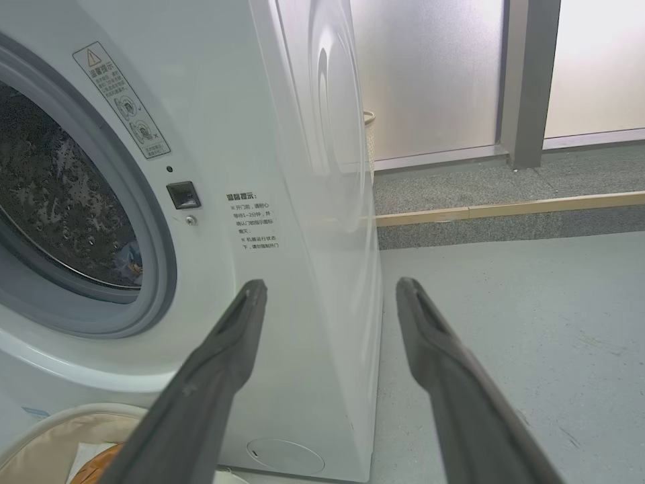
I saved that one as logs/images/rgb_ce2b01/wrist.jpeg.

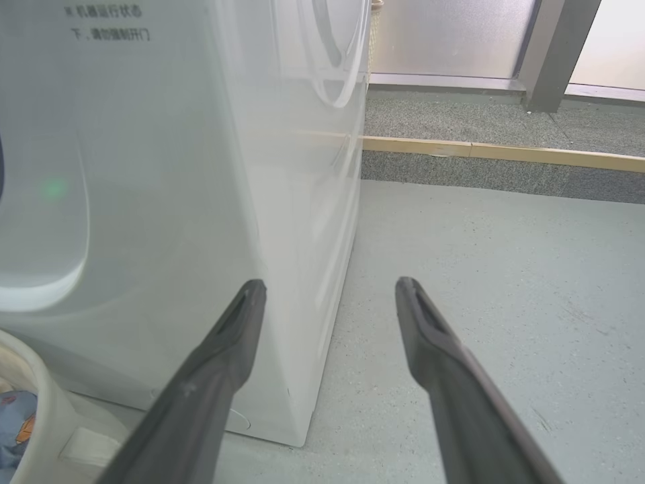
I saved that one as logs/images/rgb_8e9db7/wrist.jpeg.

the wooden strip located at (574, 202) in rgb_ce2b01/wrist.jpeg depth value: 84.2 cm.
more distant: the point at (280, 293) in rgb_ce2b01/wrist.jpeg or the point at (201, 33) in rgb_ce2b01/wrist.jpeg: The point at (280, 293) in rgb_ce2b01/wrist.jpeg.
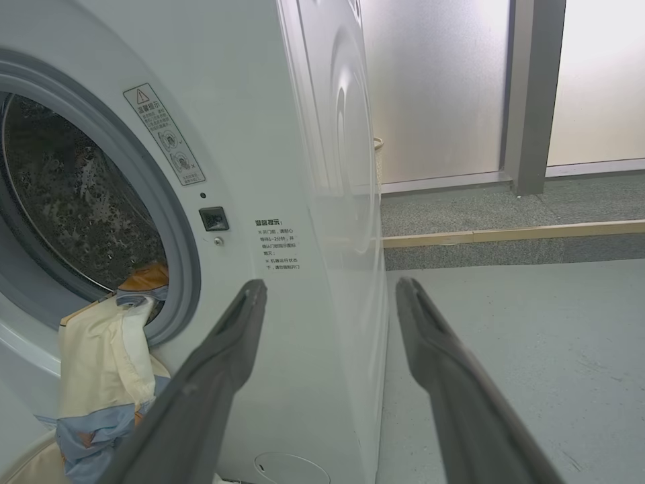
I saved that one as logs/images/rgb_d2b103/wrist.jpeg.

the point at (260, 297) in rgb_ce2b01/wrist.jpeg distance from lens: 9.8 cm.
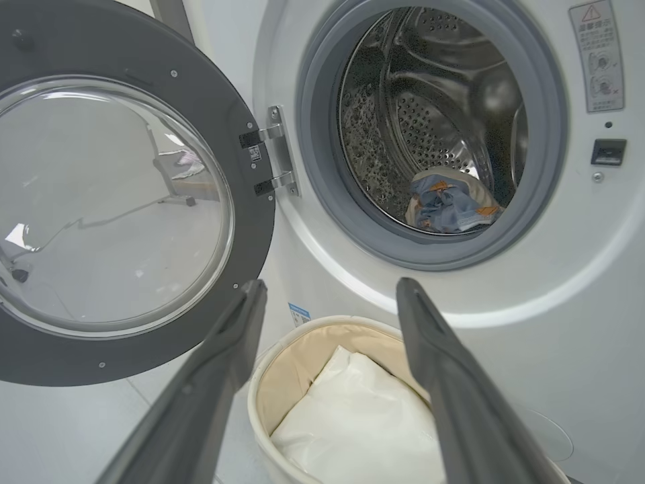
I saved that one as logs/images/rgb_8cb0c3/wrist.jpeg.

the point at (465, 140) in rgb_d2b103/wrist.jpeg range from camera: 109.1 cm.
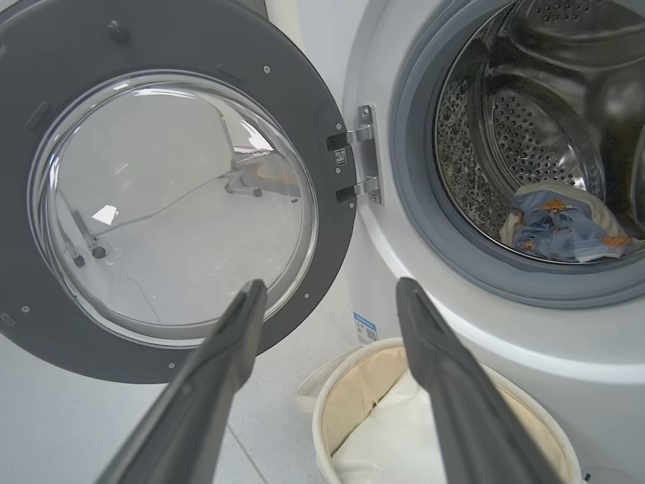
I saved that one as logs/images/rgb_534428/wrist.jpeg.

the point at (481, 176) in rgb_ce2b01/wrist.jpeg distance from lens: 103.2 cm.
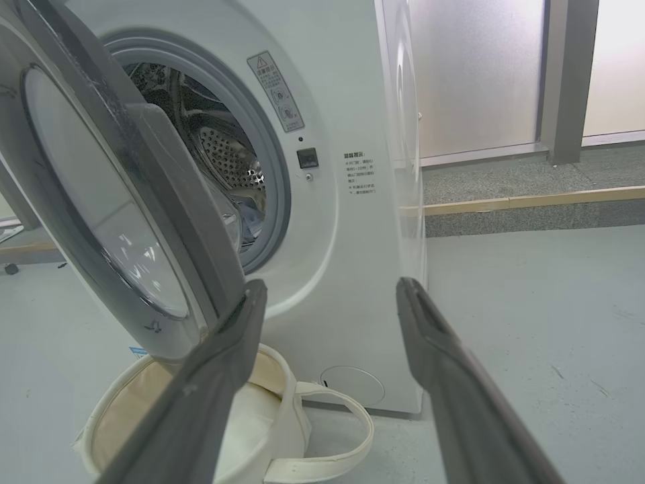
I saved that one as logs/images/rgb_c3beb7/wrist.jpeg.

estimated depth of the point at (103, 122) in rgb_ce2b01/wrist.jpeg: 24.8 cm.
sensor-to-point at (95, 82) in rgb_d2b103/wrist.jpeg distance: 25.6 cm.
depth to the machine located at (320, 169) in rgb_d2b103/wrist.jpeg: 26.6 cm.
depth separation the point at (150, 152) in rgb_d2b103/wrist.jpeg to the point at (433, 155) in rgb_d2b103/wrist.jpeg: 85.8 cm.
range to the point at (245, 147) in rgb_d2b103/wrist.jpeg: 24.2 cm.
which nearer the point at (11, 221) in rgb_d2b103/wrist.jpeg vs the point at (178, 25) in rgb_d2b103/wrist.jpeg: The point at (178, 25) in rgb_d2b103/wrist.jpeg.
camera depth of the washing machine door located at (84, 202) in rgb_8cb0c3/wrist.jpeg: 38.1 cm.
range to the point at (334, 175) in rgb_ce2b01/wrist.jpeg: 34.1 cm.
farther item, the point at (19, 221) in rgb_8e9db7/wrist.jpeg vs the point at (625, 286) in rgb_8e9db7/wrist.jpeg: The point at (625, 286) in rgb_8e9db7/wrist.jpeg.
